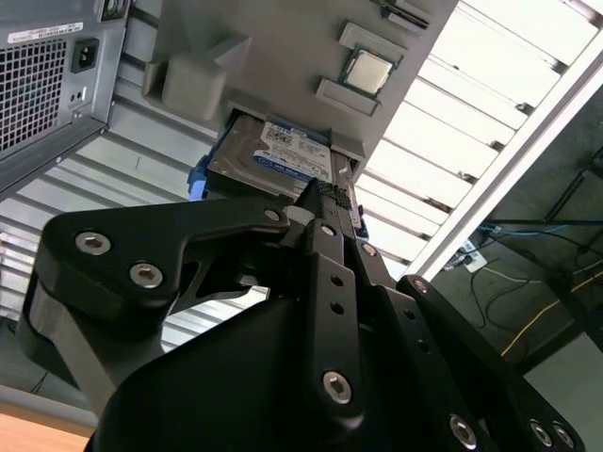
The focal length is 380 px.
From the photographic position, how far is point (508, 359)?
5.717ft

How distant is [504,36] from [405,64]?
8.5cm

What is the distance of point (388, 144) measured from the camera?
36.6 cm

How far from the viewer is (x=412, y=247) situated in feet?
1.41

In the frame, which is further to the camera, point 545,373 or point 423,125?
point 545,373

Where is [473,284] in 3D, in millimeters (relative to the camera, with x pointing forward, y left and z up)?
(1515, -707, -247)

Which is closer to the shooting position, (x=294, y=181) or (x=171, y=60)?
(x=171, y=60)

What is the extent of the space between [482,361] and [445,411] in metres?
0.03

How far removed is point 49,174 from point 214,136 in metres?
0.19

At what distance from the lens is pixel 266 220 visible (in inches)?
4.27

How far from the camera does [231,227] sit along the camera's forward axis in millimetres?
98

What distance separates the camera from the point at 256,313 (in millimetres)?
81

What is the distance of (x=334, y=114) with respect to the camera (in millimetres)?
342

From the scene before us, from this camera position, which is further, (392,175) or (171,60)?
(392,175)

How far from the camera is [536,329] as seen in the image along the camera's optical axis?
5.337 feet

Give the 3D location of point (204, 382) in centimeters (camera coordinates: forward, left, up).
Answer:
(6.1, 1.6, -2.6)

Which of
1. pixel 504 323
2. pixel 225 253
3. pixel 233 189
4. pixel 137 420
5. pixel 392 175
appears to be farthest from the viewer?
pixel 504 323

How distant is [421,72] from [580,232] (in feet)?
4.48

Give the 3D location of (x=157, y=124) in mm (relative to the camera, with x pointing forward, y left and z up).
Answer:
(365, 139, 98)

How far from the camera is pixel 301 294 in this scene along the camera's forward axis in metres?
0.09

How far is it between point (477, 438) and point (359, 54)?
0.983 feet

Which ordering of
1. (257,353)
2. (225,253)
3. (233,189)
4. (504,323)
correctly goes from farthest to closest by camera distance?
(504,323)
(233,189)
(225,253)
(257,353)

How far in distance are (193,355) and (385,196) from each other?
0.35 metres
